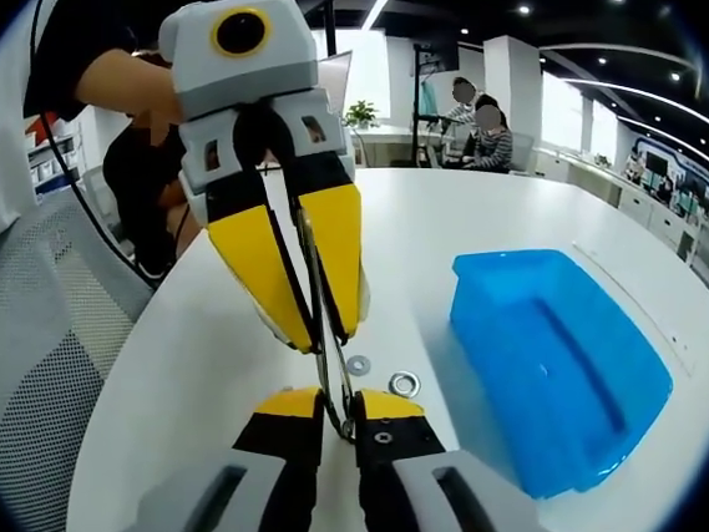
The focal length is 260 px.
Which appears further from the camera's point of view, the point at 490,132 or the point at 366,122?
the point at 366,122

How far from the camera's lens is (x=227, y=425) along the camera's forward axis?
11.8 centimetres

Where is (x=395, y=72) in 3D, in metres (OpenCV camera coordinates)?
(0.704, -3.112, 3.377)

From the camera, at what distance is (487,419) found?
12.1 centimetres

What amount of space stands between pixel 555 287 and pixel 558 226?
27.4cm

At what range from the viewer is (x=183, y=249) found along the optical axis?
700 mm

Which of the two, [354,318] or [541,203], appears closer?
[354,318]

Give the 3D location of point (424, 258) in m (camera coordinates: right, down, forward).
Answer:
(0.074, -0.008, 0.273)

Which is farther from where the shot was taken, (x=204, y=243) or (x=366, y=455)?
(x=204, y=243)

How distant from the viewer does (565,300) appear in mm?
173

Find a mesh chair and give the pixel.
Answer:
[29, 379]

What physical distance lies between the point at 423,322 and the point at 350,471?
121mm

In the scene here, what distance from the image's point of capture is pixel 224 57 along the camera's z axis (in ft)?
0.28

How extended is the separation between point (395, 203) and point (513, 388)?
0.35 m

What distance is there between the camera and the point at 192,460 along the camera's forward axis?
0.09 m

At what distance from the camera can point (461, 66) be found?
3212 mm

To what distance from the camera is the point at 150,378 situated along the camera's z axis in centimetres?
13.6

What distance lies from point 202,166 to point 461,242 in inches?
11.39
